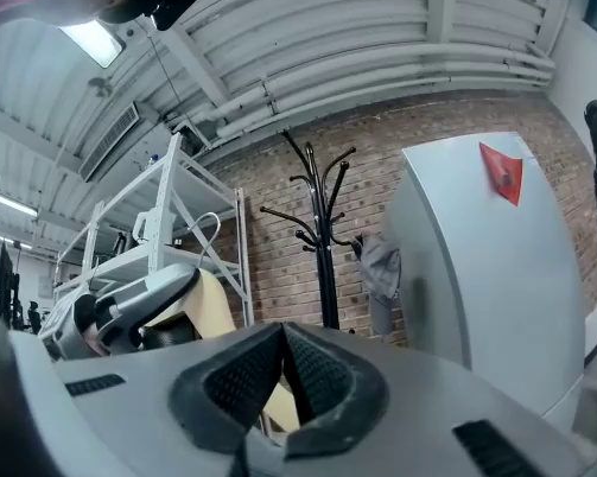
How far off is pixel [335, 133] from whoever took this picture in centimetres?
126.2 cm

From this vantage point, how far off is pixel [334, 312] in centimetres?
50.0 cm

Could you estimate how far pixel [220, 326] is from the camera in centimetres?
15.2 cm

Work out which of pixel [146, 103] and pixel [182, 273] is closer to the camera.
pixel [182, 273]

